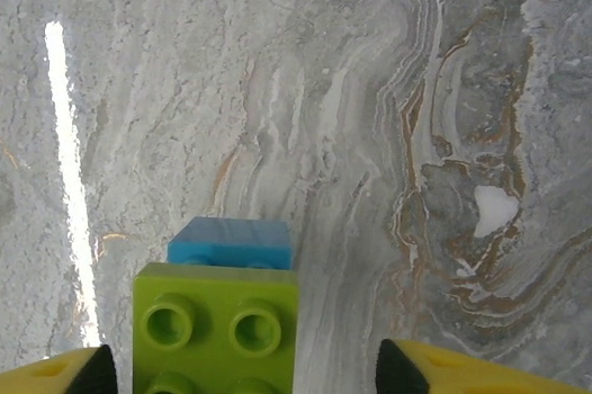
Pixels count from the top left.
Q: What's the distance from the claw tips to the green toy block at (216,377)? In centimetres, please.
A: About 1.1 cm
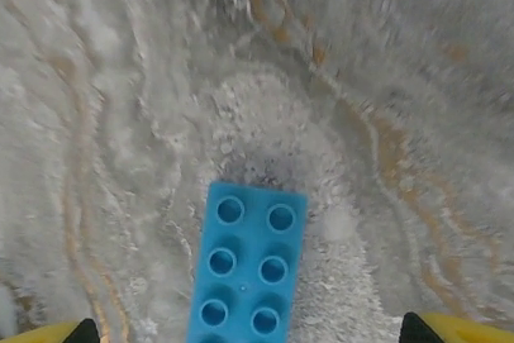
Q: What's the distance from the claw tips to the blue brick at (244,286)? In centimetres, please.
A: About 6.3 cm
